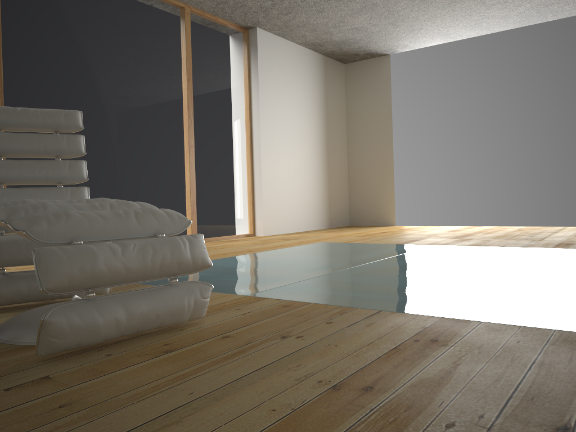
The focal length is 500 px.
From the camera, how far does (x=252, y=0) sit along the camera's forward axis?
505 cm

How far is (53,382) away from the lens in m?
1.16

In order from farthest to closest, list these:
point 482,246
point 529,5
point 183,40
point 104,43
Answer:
1. point 529,5
2. point 183,40
3. point 104,43
4. point 482,246

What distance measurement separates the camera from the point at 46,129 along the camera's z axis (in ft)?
9.17

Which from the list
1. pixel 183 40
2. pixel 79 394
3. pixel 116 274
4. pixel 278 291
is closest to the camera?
pixel 79 394

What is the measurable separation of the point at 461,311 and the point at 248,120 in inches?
177

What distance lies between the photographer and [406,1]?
5222 millimetres

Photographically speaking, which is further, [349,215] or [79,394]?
[349,215]

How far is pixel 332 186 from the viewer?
282 inches

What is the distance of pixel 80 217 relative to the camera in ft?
4.86

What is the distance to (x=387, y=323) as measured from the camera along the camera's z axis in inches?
63.3

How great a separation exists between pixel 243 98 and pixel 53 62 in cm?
230

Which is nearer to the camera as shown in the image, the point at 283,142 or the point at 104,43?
the point at 104,43

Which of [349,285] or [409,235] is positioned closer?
[349,285]

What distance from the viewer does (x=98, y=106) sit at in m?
4.27

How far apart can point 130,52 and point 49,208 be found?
11.0ft

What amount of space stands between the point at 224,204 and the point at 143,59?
173cm

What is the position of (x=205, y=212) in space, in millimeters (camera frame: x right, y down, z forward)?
(-873, 126, 5282)

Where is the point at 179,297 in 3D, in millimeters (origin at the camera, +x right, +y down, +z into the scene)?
(-345, 305, 1582)

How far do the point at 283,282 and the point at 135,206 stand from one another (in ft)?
3.12

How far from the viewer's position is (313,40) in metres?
6.37

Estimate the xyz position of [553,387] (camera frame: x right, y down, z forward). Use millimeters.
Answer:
(549, 387, 1032)

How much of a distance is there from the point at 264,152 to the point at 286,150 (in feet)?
1.47
